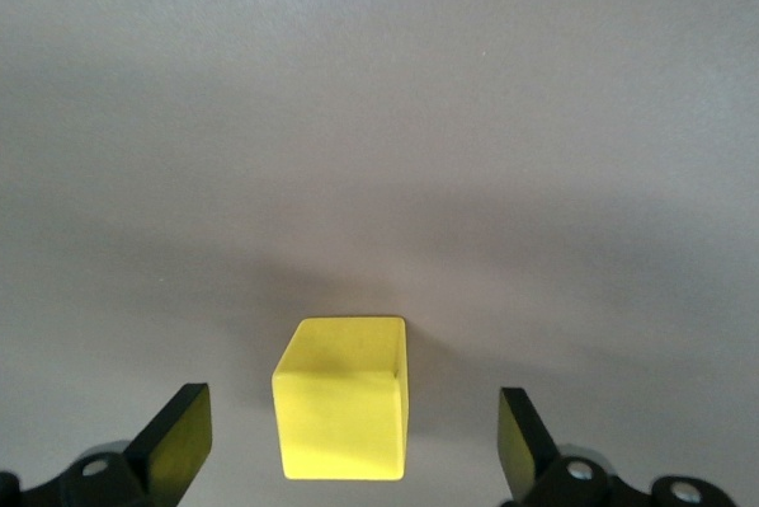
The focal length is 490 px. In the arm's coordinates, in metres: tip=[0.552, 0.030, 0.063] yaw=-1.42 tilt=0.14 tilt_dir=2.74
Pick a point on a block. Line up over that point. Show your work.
Block: pixel (342, 399)
Spot straight below the gripper: (368, 354)
Gap right in the image ≈ -0.010 m
Gap up in the image ≈ -0.012 m
Image right, in the arm's axes = (cos(yaw), sin(yaw)) = (cos(-1.42), sin(-1.42)) = (0.150, -0.989)
Image up, in the arm's axes = (-sin(yaw), cos(yaw)) = (0.989, 0.150)
Move = gap right × image right + gap up × image up = -0.010 × (0.150, -0.989) + (-0.012) × (0.989, 0.150) = (-0.013, 0.008) m
New position = tip + move = (0.552, 0.030) + (-0.013, 0.008) = (0.539, 0.038) m
Length of the move = √((-0.013)² + 0.008²) = 0.015 m
Lined up already (within 0.02 m)? 0.015 < 0.02, so yes
